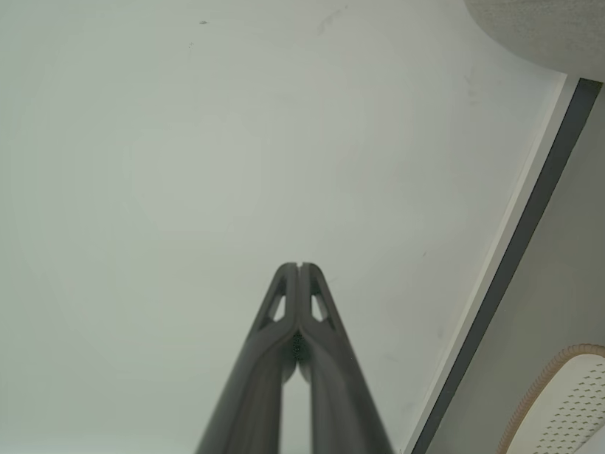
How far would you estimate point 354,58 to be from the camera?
0.515 meters

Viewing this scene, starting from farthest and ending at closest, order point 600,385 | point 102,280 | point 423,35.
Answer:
point 102,280 > point 423,35 > point 600,385

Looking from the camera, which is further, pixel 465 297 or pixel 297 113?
pixel 465 297

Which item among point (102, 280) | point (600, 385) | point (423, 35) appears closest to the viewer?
point (600, 385)

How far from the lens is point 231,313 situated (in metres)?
0.712

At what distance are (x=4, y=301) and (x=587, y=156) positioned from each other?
105.1 cm

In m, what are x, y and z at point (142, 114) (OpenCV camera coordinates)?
(-0.233, -0.163, 0.533)

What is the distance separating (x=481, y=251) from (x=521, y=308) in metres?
0.137

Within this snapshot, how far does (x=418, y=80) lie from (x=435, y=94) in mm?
34

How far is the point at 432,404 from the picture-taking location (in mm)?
868

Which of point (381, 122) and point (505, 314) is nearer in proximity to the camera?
point (381, 122)

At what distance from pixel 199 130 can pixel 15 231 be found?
0.368 metres

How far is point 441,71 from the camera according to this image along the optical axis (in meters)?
0.531

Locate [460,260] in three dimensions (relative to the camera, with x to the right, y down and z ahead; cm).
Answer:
(30.3, 6.5, 68.8)

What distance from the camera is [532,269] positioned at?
659mm

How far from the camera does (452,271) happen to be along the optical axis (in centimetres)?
69.7

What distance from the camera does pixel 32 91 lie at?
50.7cm

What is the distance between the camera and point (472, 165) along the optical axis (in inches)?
23.61

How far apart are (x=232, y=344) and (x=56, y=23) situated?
1.982 ft

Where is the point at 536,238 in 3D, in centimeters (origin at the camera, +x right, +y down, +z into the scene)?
(42.8, 2.0, 65.5)

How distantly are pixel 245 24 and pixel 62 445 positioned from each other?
41.96 inches

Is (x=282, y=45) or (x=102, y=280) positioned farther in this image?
(x=102, y=280)

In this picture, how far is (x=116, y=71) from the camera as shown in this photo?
0.504 m
